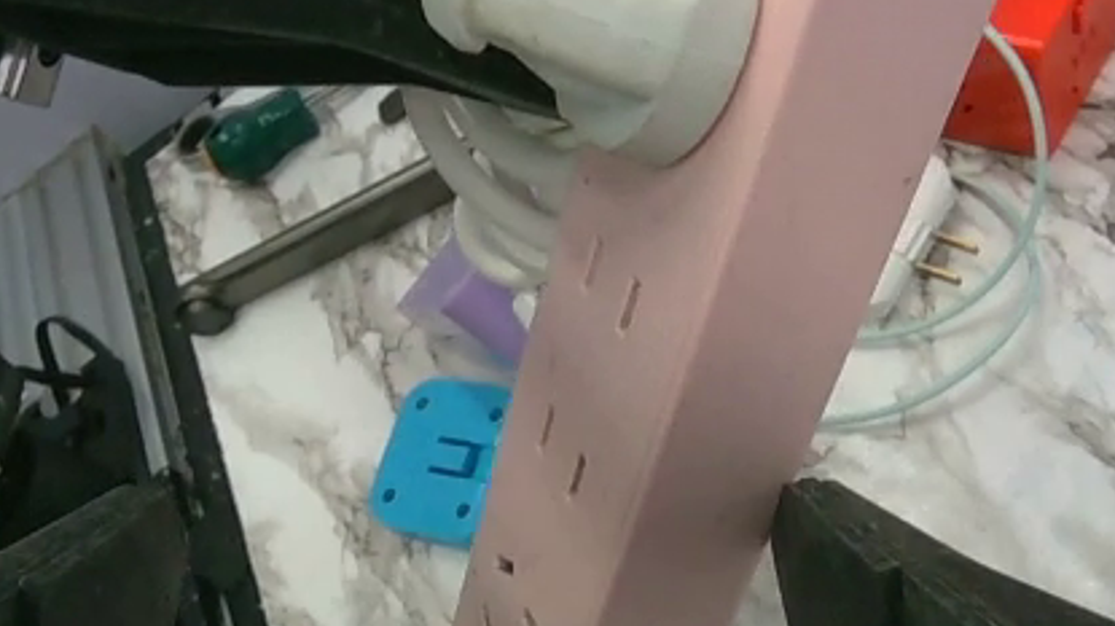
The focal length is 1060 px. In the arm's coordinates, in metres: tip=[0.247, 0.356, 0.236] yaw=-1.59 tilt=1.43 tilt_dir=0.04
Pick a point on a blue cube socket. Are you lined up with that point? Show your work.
Blue cube socket: at (433, 479)
Where the gripper would land, going straight down: (531, 546)
Gap right in the picture ≈ -0.129 m
Gap up in the picture ≈ 0.118 m
Picture right, in the arm's axes = (cos(yaw), sin(yaw)) = (cos(-1.59), sin(-1.59)) = (-0.019, -1.000)
Picture up, in the arm's axes = (-sin(yaw), cos(yaw)) = (1.000, -0.019)
Move = gap right × picture right + gap up × picture up = -0.129 × (-0.019, -1.000) + 0.118 × (1.000, -0.019) = (0.120, 0.127) m
Goal = tip + move = (0.247, 0.356) + (0.120, 0.127) = (0.367, 0.483) m
Distance to move = √(0.120² + 0.127²) = 0.175 m
Lined up (within 0.02 m)? 0.175 ≥ 0.02, so no
